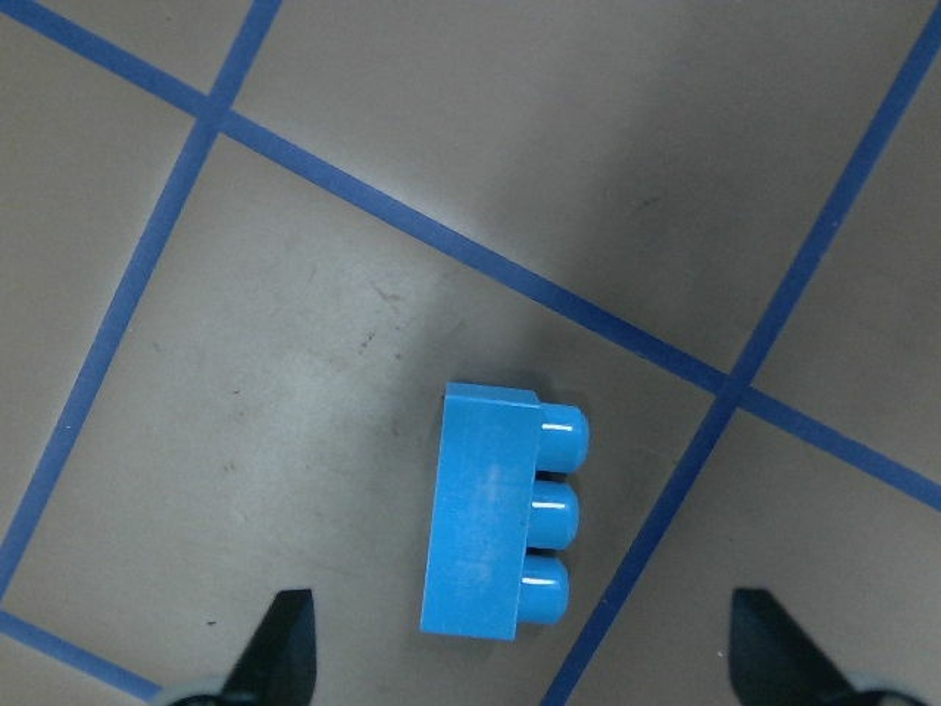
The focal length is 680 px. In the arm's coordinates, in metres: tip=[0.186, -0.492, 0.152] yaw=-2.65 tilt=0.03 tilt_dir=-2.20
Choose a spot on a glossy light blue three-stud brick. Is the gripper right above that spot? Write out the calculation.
Glossy light blue three-stud brick: pixel (494, 515)
Spot straight below the gripper: (501, 479)
Gap right in the image ≈ -0.003 m
Gap up in the image ≈ -0.013 m
Image right, in the arm's axes = (cos(yaw), sin(yaw)) = (cos(-2.65), sin(-2.65)) = (-0.882, -0.472)
Image up, in the arm's axes = (-sin(yaw), cos(yaw)) = (0.472, -0.882)
Move = gap right × image right + gap up × image up = -0.003 × (-0.882, -0.472) + (-0.013) × (0.472, -0.882) = (-0.003, 0.013) m
Target = tip + move = (0.186, -0.492) + (-0.003, 0.013) = (0.183, -0.479) m
Length of the move = √((-0.003)² + 0.013²) = 0.013 m
Lined up (within 0.02 m)? 0.013 < 0.02, so yes
